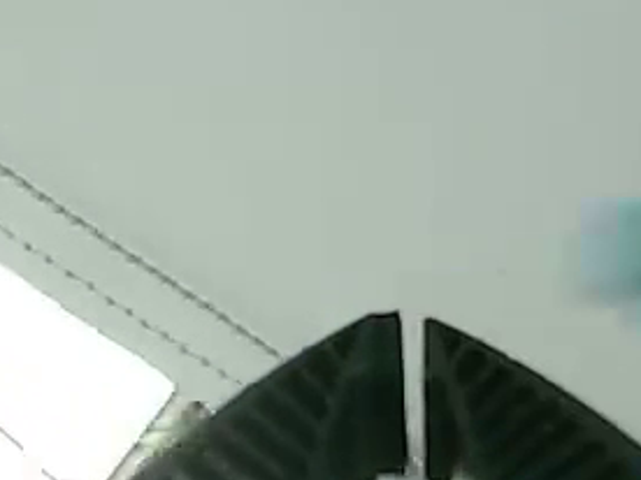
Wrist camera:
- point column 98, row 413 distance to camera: 706 mm
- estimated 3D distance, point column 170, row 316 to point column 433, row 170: 156 mm
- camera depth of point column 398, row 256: 488 mm
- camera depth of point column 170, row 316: 532 mm
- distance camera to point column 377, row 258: 492 mm
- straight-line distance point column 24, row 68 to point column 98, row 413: 297 mm
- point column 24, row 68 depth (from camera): 474 mm
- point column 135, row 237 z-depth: 515 mm
